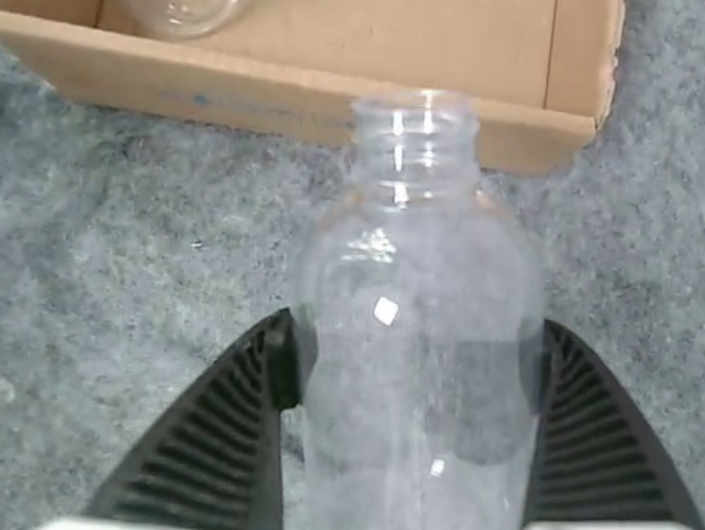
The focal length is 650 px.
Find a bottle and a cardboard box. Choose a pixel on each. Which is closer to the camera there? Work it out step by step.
Bottle: at (416, 307), depth ≈ 11.5 cm
Cardboard box: at (380, 0), depth ≈ 22.6 cm
Comparison: 11.5 < 22.6
Closer: bottle
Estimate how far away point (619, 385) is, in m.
0.107
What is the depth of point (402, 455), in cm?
12.0
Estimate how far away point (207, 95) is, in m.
0.181
